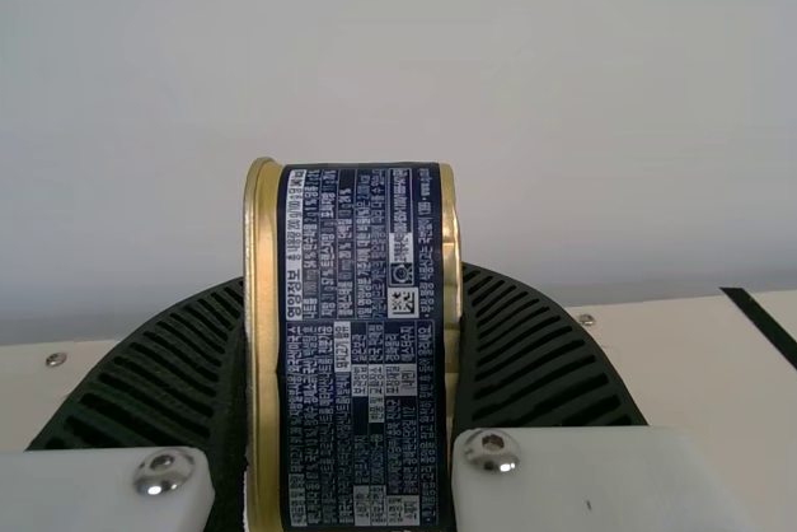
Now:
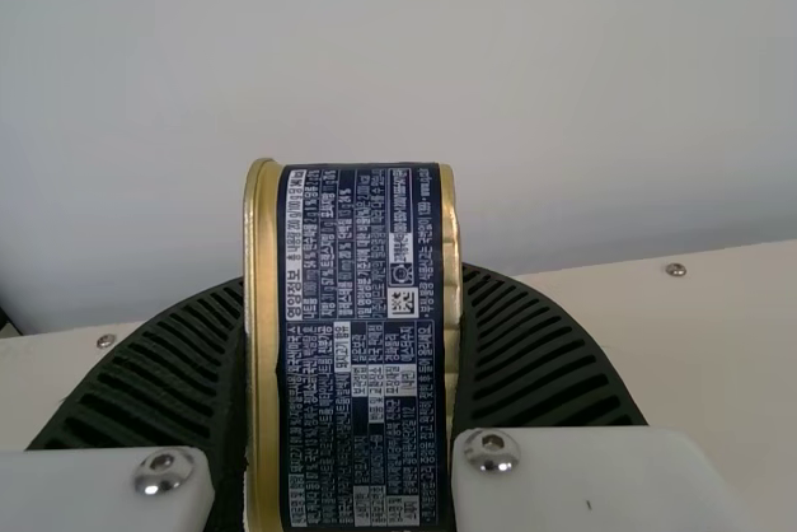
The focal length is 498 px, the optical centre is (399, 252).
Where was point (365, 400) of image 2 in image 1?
moved
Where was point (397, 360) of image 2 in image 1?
moved
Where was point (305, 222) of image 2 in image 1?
moved
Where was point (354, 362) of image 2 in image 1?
moved
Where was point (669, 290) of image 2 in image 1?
hidden
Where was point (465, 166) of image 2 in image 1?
hidden
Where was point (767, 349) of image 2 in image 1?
[646, 391]
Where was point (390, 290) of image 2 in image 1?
moved
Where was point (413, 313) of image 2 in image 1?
moved
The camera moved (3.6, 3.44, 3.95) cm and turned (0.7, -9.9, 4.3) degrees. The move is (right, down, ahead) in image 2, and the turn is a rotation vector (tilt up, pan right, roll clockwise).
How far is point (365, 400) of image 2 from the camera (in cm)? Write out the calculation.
Match in image 1: it moved, so can't triangulate
Estimated depth ≈ 10.1 cm
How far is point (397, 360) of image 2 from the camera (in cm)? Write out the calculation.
Match in image 1: it moved, so can't triangulate
Estimated depth ≈ 10.1 cm
